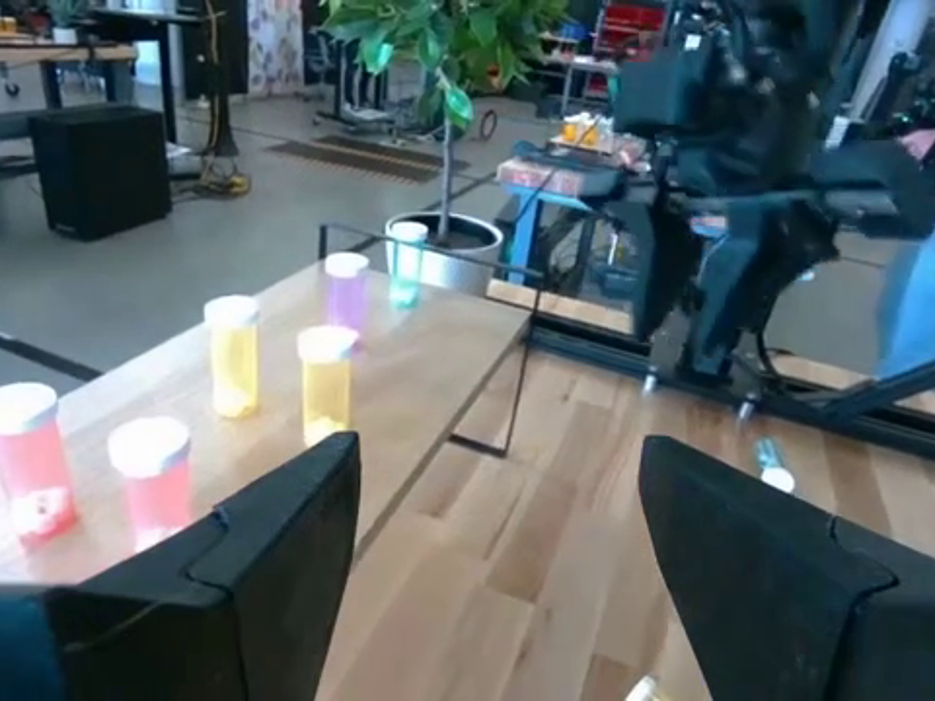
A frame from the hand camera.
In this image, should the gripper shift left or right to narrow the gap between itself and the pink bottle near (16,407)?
Left.
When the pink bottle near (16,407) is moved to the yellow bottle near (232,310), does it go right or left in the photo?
Right.
